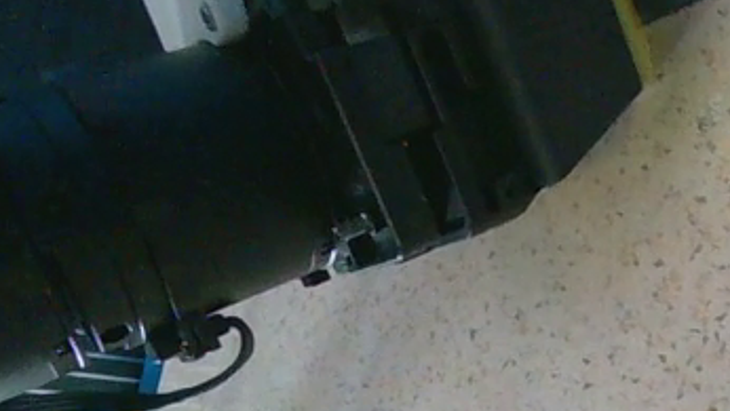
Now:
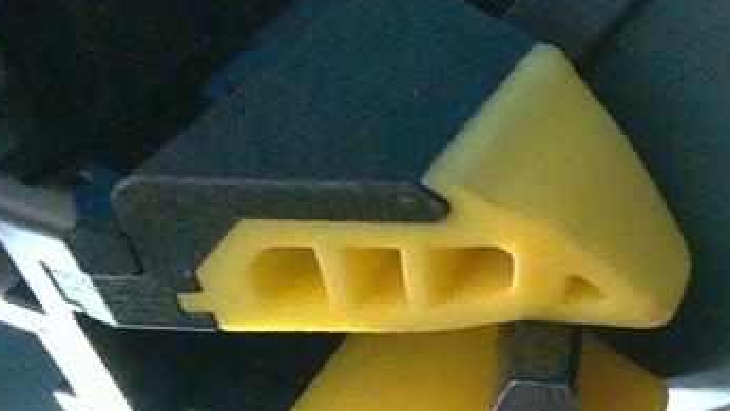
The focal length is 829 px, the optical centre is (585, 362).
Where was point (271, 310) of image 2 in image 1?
out of view
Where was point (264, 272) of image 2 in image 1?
out of view
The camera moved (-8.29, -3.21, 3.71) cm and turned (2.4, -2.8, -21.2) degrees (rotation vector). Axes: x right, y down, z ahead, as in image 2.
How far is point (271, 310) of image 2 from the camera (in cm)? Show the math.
Same point in image 1: out of view, so can't triangulate
Depth ≈ 10.9 cm
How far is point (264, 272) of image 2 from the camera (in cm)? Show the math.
Same point in image 1: out of view, so can't triangulate
Depth ≈ 10.7 cm
